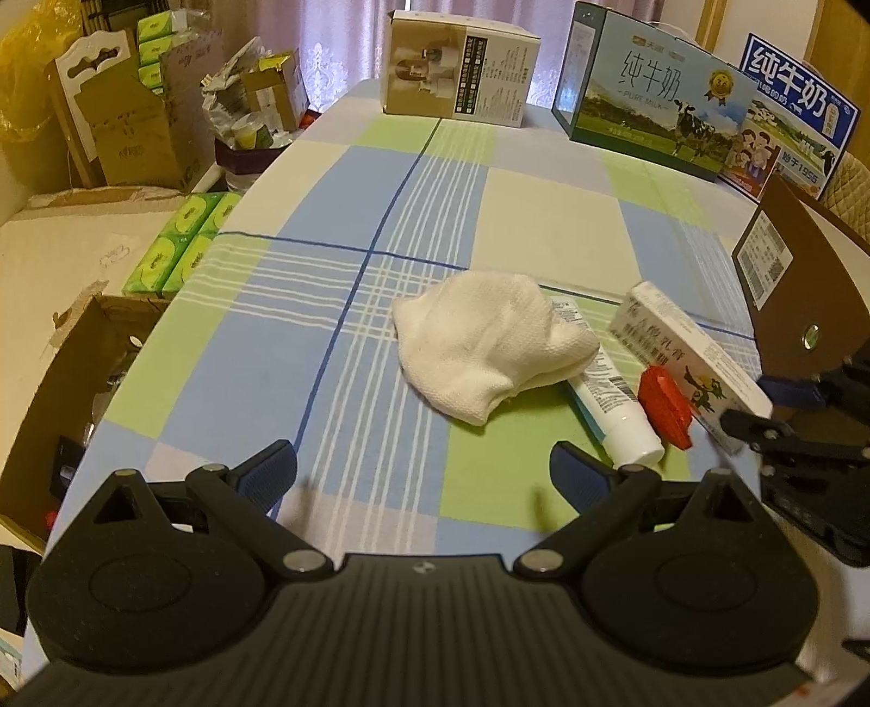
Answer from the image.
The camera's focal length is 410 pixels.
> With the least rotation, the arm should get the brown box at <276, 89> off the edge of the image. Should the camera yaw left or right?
Right.
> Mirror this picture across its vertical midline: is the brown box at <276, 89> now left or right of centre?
Right.
